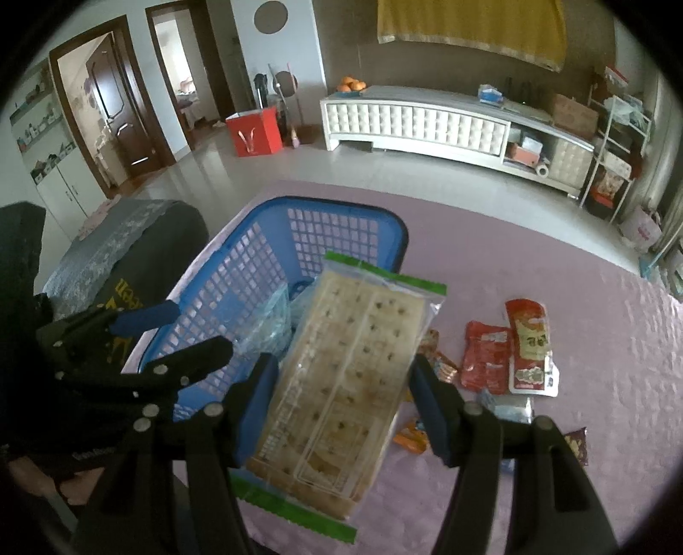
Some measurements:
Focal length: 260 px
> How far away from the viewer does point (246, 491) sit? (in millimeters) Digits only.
77
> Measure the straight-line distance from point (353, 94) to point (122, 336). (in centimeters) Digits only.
165.8
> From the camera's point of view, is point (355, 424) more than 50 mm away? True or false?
true
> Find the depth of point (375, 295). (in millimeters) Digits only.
118
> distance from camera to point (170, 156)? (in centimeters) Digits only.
203.4
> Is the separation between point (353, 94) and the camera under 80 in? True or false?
true
